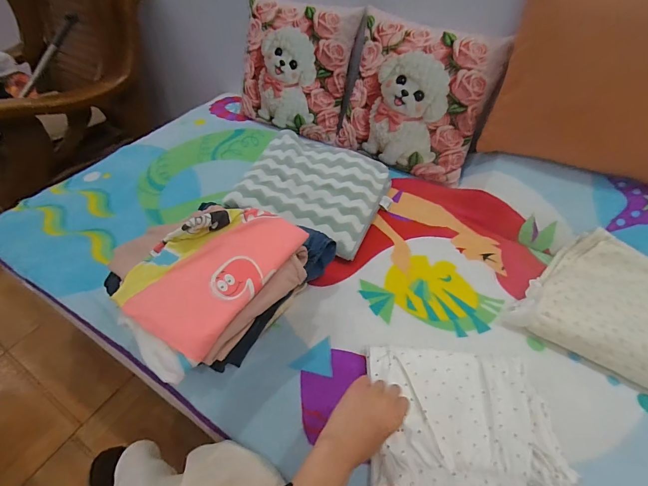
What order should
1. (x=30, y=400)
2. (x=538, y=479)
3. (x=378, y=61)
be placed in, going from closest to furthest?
(x=538, y=479) < (x=378, y=61) < (x=30, y=400)

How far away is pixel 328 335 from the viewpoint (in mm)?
624

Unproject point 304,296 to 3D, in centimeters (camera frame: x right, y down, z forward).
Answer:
(-3.9, 10.6, 66.7)

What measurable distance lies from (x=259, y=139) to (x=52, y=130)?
815mm

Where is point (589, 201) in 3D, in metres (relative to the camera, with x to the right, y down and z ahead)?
(0.573, -0.090, 0.727)

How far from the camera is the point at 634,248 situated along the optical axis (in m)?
0.687

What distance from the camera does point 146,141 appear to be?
1.034 meters

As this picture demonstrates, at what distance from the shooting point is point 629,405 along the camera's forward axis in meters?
0.545

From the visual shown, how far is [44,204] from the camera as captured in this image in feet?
2.769

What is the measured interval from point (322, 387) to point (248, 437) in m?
0.136

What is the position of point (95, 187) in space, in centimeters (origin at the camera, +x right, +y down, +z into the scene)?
(-62.1, -15.0, 91.7)

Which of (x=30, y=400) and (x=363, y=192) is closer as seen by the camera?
(x=363, y=192)

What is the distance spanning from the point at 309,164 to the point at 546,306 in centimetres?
61.0

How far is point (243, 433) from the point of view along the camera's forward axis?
20.88 inches

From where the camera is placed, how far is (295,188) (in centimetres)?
82.3

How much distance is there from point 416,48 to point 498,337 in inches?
26.37

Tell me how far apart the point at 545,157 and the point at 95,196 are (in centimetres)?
113.4

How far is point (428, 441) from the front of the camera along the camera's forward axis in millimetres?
467

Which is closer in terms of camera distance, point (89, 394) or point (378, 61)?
point (378, 61)

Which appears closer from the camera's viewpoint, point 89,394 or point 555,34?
point 555,34

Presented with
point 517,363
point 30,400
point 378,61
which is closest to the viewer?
point 517,363

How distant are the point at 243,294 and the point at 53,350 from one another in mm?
1007

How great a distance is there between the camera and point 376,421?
0.386m
